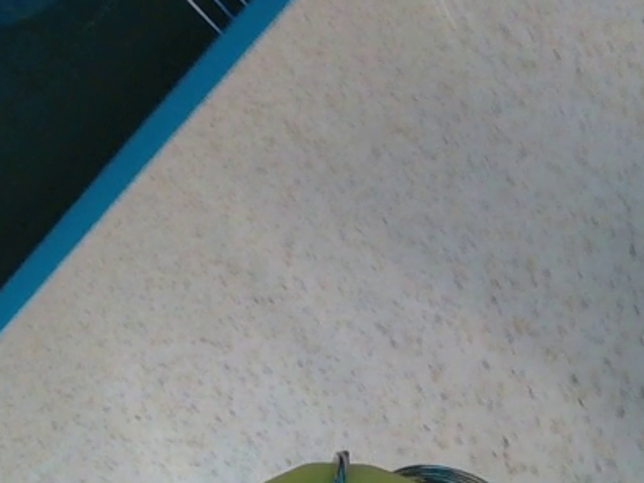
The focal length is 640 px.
Tell me how far into the scene the surface at [64, 246] sits, measured from the camera. Round it.
59 centimetres
Determine whether the surface at [579, 82] or the surface at [186, 191] is closer to the camera.
the surface at [579, 82]
What's the depth of the surface at [313, 124] in this frame? Round it.
45 centimetres
Report the depth value at the surface at [26, 5]. Round it.
54 centimetres
